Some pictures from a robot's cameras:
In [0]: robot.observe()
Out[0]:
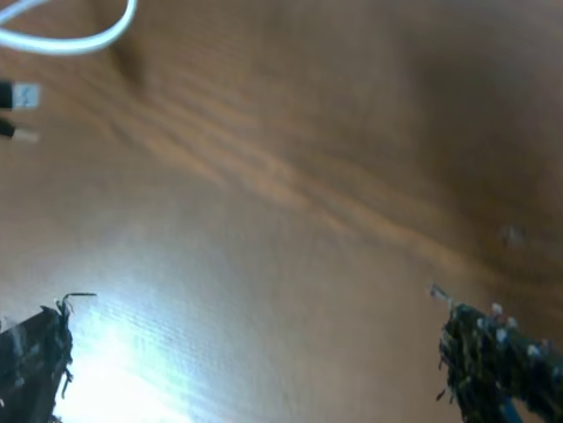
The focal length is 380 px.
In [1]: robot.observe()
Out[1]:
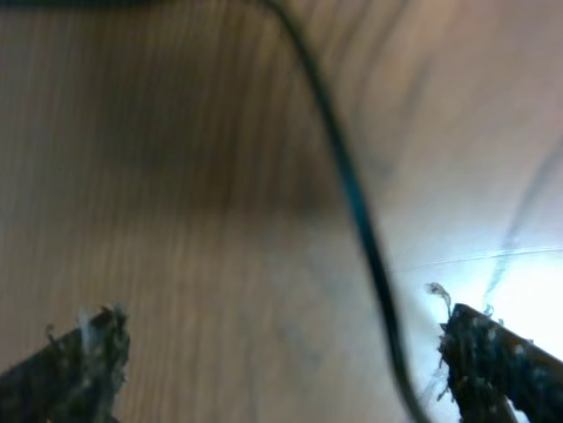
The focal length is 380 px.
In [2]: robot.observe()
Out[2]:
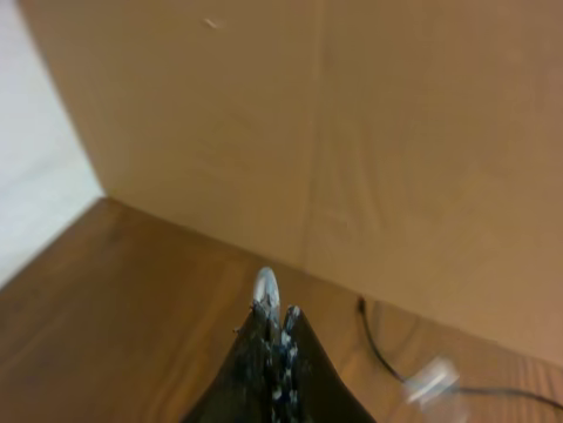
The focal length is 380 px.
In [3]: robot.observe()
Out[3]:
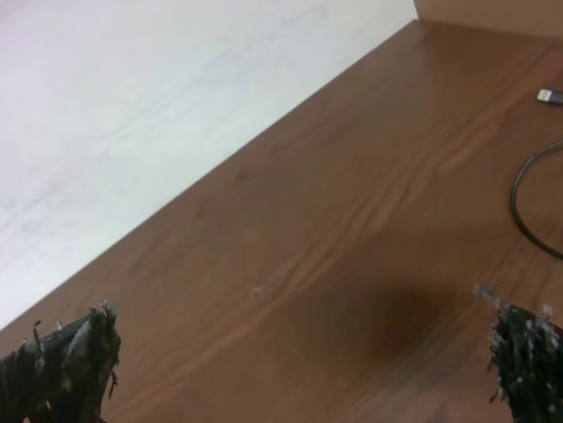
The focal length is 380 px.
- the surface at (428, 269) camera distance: 38 cm.
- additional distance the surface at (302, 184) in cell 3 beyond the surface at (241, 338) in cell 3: 13 cm.
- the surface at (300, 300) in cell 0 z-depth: 29 cm.
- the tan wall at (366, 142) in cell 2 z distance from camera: 40 cm.
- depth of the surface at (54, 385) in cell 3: 8 cm.
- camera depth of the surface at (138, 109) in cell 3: 61 cm.
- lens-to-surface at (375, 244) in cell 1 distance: 15 cm.
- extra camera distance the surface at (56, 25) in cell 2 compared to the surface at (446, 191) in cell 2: 7 cm.
